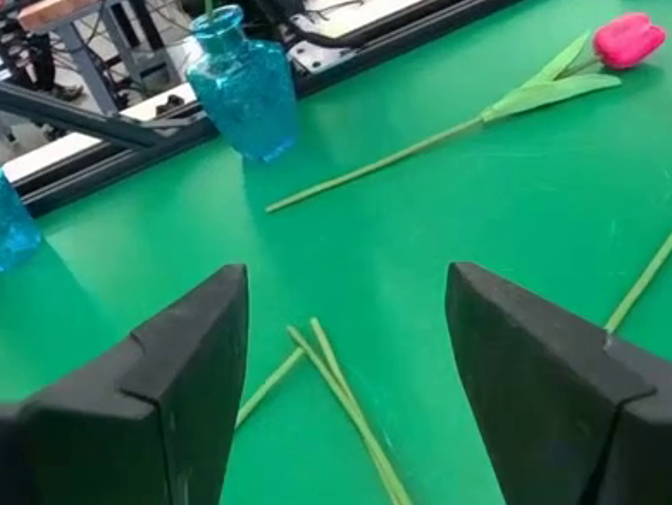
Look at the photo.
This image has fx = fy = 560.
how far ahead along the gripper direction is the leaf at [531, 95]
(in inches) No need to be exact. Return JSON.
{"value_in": 13}
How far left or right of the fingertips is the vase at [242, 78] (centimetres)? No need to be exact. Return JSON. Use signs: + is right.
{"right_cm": -5}
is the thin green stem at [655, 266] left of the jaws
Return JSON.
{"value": false}
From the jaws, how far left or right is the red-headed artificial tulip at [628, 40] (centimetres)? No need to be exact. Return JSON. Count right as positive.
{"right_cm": 24}
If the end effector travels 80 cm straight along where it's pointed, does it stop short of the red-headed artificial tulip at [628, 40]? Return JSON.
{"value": false}
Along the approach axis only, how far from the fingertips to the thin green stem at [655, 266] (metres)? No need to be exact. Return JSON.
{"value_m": 0.16}
